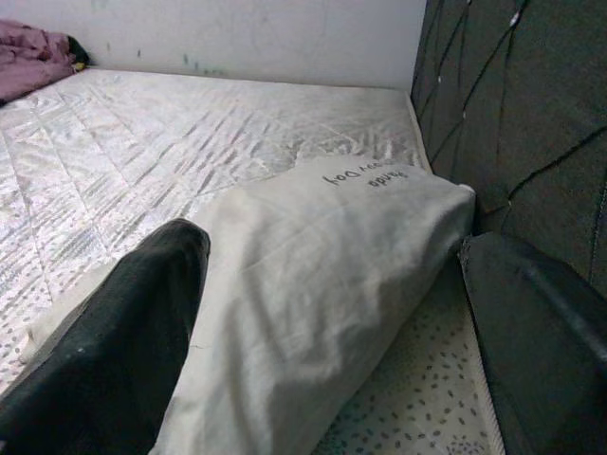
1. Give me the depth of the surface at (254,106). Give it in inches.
47.6 in
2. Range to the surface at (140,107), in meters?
1.181 m
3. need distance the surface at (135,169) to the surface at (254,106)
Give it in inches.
18.5 in
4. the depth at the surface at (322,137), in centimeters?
103.7 cm
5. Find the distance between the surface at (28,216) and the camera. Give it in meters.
0.731 m
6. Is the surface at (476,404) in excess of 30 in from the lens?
no
